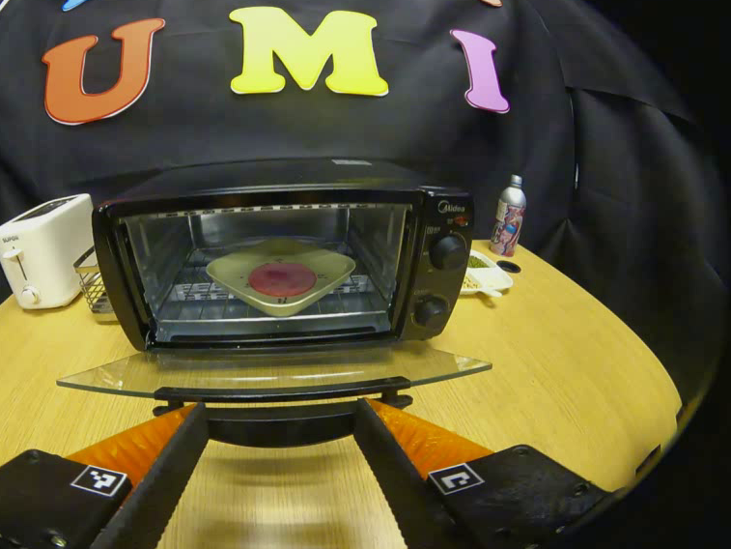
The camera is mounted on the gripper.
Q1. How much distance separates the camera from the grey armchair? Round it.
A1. I can't answer that: there isn't a grey armchair in the photo.

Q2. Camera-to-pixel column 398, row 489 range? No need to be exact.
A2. Pixel column 398, row 489 sits about 83 mm away.

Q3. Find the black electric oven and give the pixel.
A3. column 288, row 258

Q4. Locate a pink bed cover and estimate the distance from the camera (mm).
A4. I can't find the pink bed cover in this picture.

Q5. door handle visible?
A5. yes

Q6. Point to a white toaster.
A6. column 44, row 250

